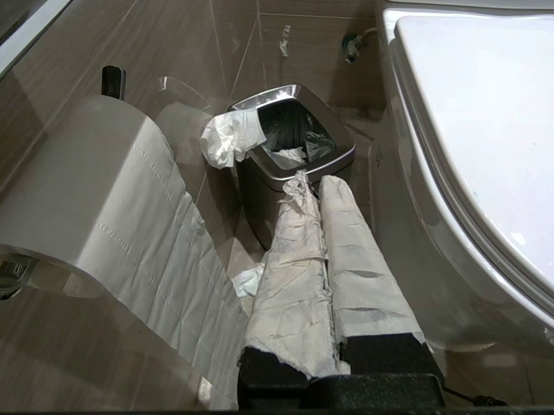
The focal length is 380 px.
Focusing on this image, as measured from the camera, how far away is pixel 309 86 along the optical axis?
1116 millimetres

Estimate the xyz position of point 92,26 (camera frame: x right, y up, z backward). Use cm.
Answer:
(-15.0, 14.8, -30.7)

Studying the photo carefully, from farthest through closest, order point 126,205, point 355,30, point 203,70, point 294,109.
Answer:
point 355,30
point 294,109
point 203,70
point 126,205

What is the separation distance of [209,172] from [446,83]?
1.306ft

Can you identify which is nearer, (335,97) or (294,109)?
(294,109)

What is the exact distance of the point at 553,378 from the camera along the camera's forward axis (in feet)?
2.204

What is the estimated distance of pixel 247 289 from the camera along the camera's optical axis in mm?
805

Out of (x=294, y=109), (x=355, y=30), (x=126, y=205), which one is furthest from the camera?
(x=355, y=30)

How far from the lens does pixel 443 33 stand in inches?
21.42

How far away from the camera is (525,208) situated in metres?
0.367

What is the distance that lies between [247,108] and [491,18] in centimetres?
41.8

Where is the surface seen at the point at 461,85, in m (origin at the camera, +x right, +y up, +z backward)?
(0.236, 0.156, -0.475)

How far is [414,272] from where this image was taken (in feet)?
2.233

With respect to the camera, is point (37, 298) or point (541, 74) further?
point (541, 74)

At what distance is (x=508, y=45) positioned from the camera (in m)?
0.523

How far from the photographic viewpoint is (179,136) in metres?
0.519

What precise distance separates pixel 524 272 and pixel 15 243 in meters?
0.391

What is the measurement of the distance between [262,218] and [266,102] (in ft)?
0.732

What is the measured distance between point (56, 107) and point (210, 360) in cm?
27.2

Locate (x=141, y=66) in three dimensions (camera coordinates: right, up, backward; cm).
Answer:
(-14.1, 14.7, -39.4)

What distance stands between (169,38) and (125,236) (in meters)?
0.335

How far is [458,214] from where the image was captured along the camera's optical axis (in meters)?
0.397

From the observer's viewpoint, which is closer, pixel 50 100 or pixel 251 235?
pixel 50 100
